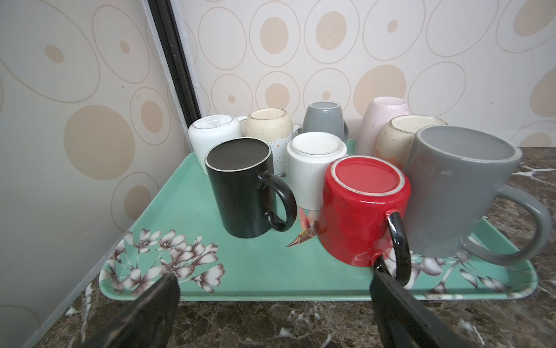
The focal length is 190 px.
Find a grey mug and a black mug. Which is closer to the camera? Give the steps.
Grey mug: pixel (462, 163), depth ≈ 15.7 cm
Black mug: pixel (246, 183), depth ≈ 21.1 cm
Compare the depths: 15.7 < 21.1
Closer to the camera: grey mug
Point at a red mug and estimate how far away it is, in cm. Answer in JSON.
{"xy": [365, 189], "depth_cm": 18.3}
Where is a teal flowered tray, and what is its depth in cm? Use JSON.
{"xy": [279, 266], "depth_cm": 21.9}
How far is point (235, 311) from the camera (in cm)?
18.8
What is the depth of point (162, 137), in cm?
41.3
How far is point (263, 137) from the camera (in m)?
0.325
